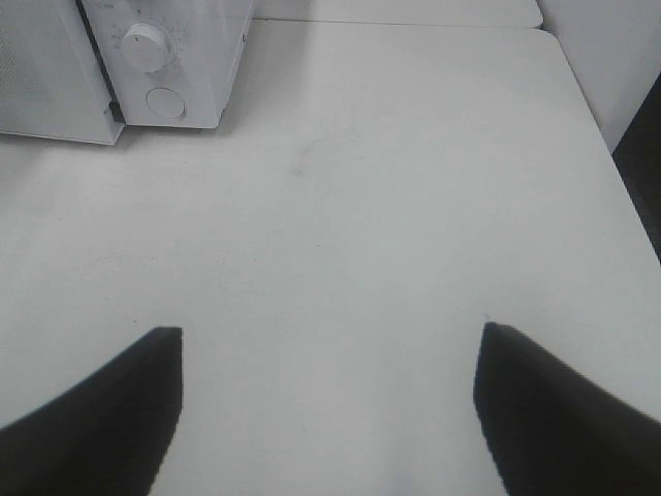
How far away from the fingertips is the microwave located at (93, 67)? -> about 446 mm
